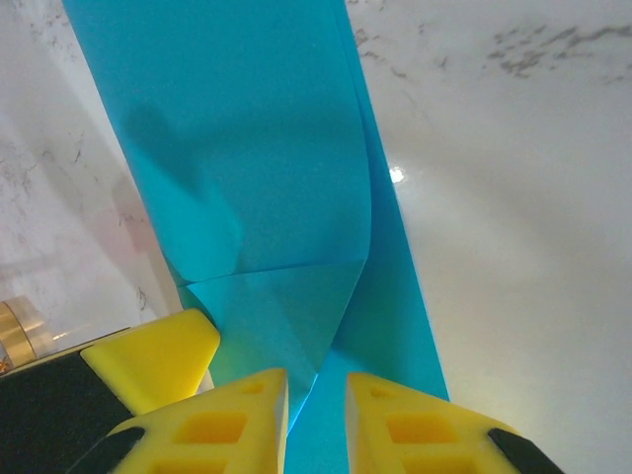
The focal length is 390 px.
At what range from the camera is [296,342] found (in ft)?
0.355

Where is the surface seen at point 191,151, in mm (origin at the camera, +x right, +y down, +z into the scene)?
(-37, -26, 114)

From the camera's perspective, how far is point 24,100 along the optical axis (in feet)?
0.652

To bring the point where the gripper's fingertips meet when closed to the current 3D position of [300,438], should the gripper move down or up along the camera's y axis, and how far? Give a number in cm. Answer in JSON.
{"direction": "down", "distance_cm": 2.7}

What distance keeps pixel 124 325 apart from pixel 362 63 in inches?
7.19

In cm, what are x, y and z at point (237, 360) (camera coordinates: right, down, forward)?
(-2.7, 4.1, 13.3)

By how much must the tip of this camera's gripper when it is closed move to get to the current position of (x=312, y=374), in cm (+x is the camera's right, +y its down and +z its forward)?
(-0.1, 0.1, 1.5)

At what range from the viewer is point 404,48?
66 millimetres

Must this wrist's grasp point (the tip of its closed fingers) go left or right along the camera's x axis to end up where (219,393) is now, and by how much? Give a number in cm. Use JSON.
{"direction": "left", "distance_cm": 2.0}

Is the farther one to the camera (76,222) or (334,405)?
(76,222)

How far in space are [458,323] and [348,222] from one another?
3.0 centimetres

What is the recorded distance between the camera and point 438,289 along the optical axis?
0.248 ft

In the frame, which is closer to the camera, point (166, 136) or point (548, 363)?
point (548, 363)

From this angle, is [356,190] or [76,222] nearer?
[356,190]

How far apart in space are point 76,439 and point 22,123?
191 millimetres

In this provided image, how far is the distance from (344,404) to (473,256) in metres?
0.056

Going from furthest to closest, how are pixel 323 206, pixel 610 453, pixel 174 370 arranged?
1. pixel 174 370
2. pixel 323 206
3. pixel 610 453

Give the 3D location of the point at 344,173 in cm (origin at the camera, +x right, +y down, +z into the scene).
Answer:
(0.6, -1.4, 8.1)

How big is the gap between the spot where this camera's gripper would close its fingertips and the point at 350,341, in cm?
1.4

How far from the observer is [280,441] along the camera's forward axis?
0.083 metres

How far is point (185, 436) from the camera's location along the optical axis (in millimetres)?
66

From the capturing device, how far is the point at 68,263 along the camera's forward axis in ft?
0.759

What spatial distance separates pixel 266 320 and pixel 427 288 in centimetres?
5.4

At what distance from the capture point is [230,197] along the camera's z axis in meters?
0.108

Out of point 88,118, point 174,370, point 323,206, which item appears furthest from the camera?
point 88,118

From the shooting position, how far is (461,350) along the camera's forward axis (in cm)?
7.6

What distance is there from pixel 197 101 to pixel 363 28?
0.054 m
